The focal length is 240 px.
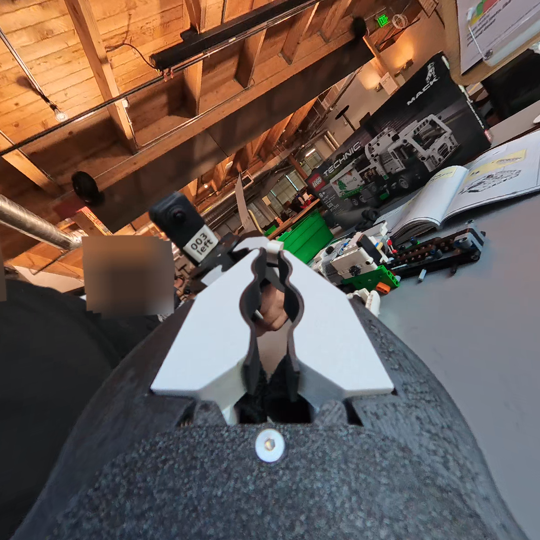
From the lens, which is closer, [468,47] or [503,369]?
[503,369]

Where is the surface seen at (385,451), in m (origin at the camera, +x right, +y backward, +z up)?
(0.023, -0.047, -0.036)

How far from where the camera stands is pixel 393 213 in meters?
0.519

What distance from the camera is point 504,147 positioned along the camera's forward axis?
358 mm

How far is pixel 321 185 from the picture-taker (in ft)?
2.238

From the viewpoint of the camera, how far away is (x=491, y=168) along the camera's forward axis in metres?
0.330

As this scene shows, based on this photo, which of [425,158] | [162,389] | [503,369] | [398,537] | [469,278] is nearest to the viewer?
[398,537]

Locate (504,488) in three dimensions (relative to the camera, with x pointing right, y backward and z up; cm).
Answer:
(10.2, -10.2, -9.5)

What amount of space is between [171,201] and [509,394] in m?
0.304

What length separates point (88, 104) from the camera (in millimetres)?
3072

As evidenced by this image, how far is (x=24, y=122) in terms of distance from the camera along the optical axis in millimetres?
2741

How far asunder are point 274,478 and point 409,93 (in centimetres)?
62.6

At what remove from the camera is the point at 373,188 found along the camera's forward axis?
606mm

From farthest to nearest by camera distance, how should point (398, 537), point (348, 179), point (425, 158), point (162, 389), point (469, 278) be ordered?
point (348, 179) > point (425, 158) > point (469, 278) > point (162, 389) > point (398, 537)

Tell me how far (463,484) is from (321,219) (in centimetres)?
73.5

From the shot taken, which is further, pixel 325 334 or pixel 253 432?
pixel 325 334

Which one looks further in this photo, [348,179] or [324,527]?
[348,179]

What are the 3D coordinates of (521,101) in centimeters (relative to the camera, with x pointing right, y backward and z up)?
(104.5, -101.8, 70.5)

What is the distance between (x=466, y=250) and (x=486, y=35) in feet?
1.214

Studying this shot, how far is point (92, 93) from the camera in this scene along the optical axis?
2999 mm

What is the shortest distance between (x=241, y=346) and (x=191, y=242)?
240 mm

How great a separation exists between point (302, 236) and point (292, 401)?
2.132 feet

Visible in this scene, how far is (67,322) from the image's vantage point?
32.0cm
